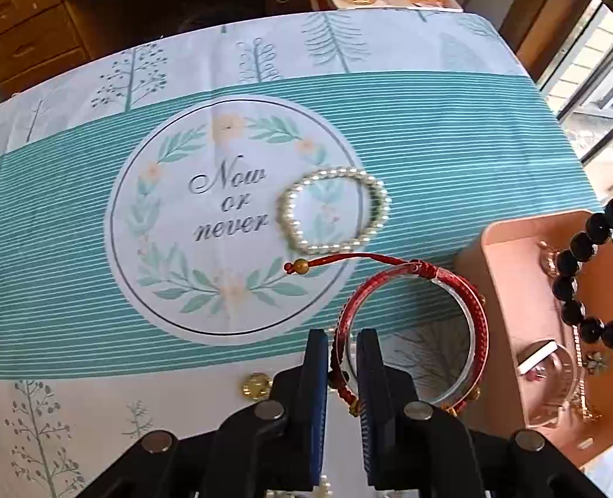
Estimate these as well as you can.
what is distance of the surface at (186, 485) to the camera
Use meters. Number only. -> 0.066
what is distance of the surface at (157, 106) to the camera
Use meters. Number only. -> 0.293
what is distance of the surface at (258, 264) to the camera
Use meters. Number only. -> 0.245
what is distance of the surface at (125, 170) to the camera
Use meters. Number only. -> 0.271
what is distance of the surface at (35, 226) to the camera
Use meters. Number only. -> 0.254
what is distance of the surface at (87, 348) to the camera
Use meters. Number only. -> 0.223
